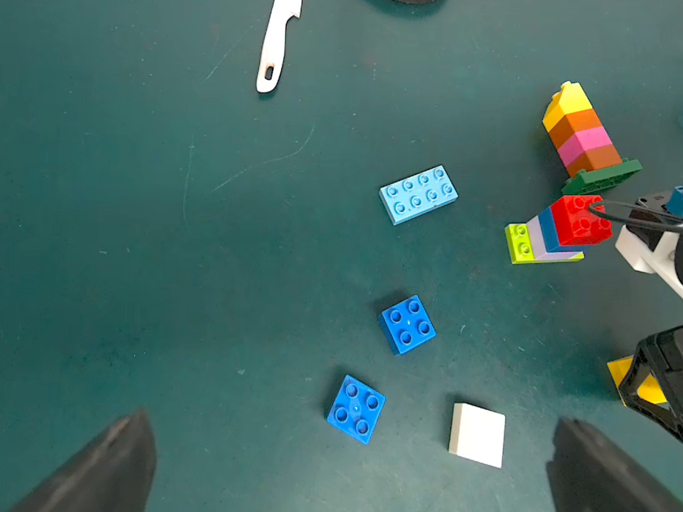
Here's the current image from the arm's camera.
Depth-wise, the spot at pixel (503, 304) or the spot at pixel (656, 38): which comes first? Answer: the spot at pixel (503, 304)
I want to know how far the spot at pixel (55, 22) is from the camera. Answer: 389 mm
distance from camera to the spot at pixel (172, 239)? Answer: 342 mm
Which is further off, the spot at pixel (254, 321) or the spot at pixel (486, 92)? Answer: the spot at pixel (486, 92)
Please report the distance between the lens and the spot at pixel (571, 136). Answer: 370 mm
